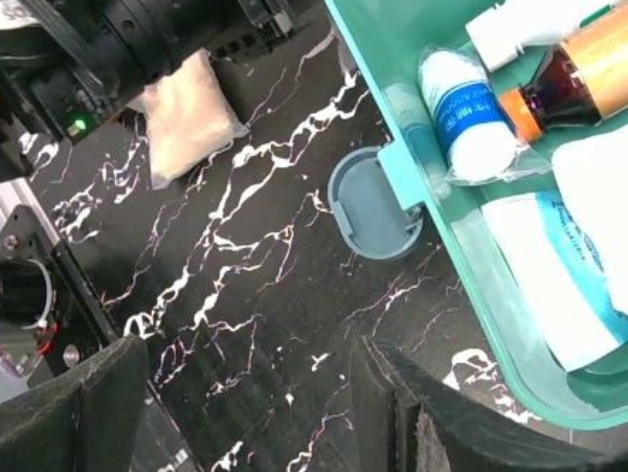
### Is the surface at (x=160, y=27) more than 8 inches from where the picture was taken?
Yes

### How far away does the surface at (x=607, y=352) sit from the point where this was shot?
About 10.3 inches

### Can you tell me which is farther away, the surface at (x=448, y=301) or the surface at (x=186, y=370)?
The surface at (x=186, y=370)

